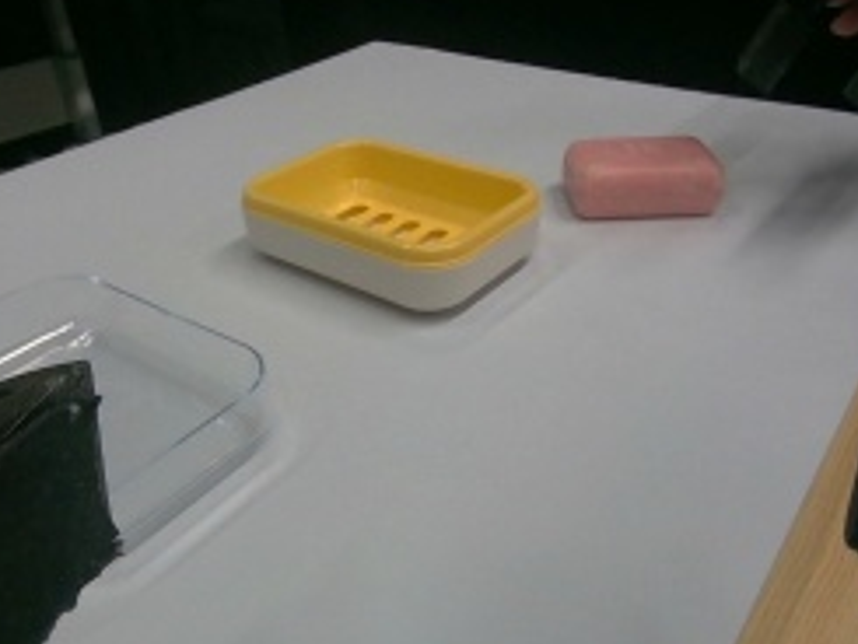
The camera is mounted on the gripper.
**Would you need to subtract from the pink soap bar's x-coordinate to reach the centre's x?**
Yes

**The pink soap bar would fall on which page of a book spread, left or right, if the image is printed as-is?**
Right

